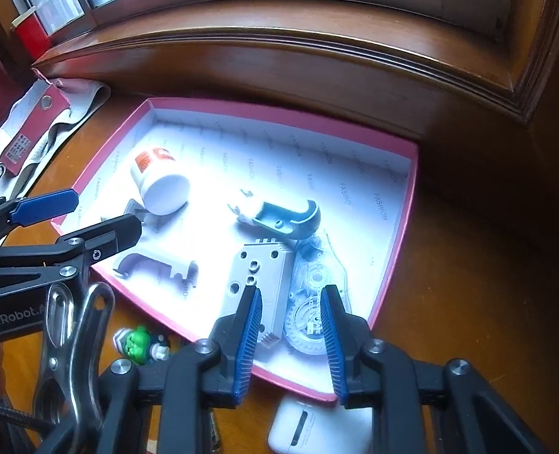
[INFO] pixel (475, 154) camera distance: 0.14 m
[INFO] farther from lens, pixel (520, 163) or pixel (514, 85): Pixel (520, 163)
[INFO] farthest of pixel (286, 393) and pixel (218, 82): Pixel (218, 82)
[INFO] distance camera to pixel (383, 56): 0.14 m
